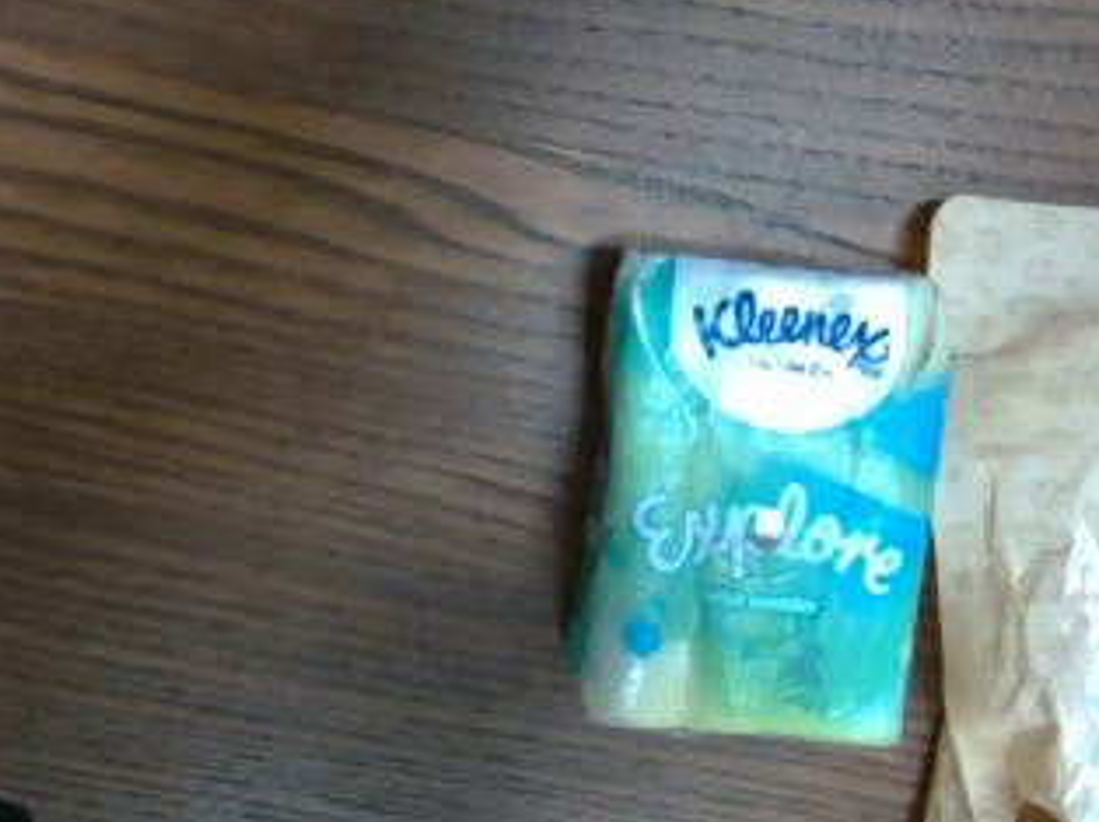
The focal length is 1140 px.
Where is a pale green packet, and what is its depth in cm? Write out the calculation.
Location: (775, 365)
Edge pixels: (732, 728), (789, 270)
Size in pixels = sqrt((789 - 732)^2 + (728 - 270)^2) = 462 px
Real size: about 7.1 cm
Distance from the camera = focal length * real size / size in pixels = 1140 * 7.1 / 462 = 17.5 cm
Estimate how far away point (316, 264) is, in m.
0.190
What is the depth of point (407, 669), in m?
0.202
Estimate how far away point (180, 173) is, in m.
0.186
